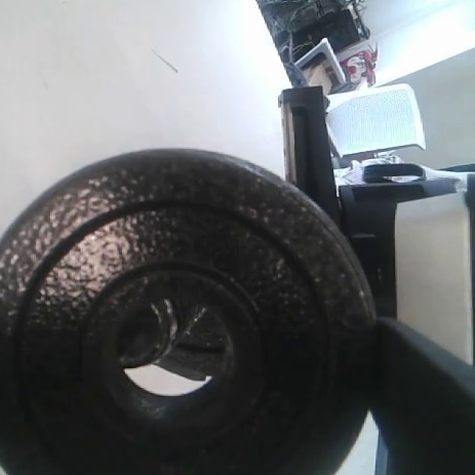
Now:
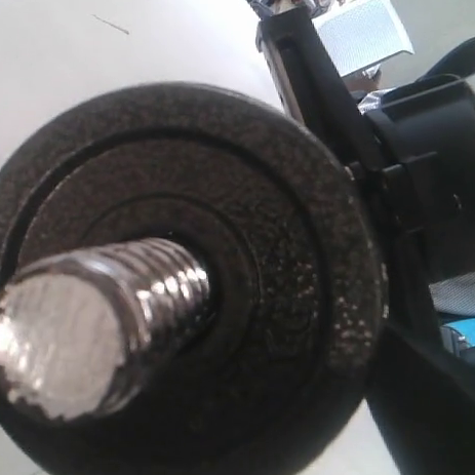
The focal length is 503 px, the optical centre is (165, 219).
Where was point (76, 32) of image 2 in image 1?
[136, 61]
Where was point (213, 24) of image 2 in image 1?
[249, 80]
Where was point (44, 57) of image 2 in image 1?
[106, 77]
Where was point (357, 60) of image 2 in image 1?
[371, 141]
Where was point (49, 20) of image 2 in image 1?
[117, 46]
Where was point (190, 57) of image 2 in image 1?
[223, 104]
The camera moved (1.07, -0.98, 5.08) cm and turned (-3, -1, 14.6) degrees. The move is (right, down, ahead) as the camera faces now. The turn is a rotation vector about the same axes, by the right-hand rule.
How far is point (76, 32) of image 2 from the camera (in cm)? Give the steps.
In image 1: (136, 61)
Lens distortion: small
With the camera's turn undone = (136, 61) rotated by (3, 1, -14.6) degrees = (101, 44)
Disparity in x = 101 - 76 = 25 px
Pixels from centre = 101 - 165 = -64 px
Depth = (focal length * move right - pixels from centre * move ahead) / disparity = (503 * 1.07 - (-64) * 5.08) / 25 = (538.21 - (-325.12)) / 25 = 863.33 / 25 = 34.5 cm
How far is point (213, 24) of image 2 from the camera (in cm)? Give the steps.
In image 1: (249, 80)
Lens distortion: small
With the camera's turn undone = (249, 80) rotated by (3, 1, -14.6) degrees = (218, 33)
Disparity in y = 33 - 24 = 9 px, too small to triangulate
Depth by eye ~ 53.2 cm
